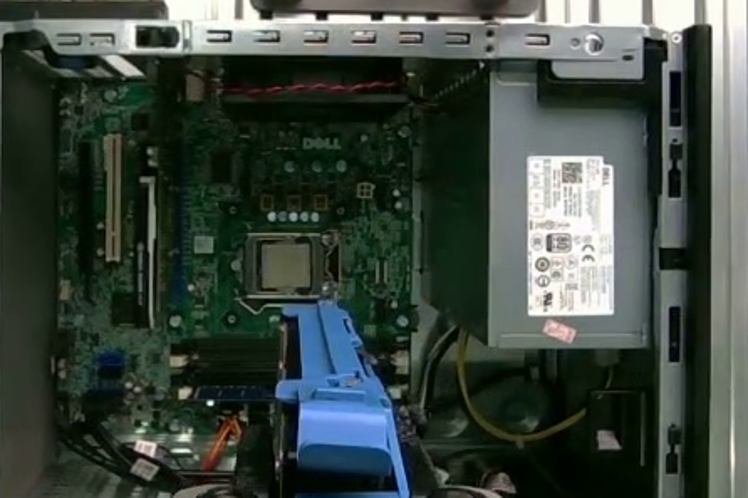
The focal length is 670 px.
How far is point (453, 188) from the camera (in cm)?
38.5
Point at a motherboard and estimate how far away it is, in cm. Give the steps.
Position in the image: (210, 217)
Endpoints: (59, 253), (413, 253)
Span in the image = 413 - 59 = 354 px
Actual span: about 24.3 cm
Distance from the camera = focal length * actual span / span in the image = 670 * 24.3 / 354 = 46.0 cm
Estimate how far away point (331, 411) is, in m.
0.13
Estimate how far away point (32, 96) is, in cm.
39.1
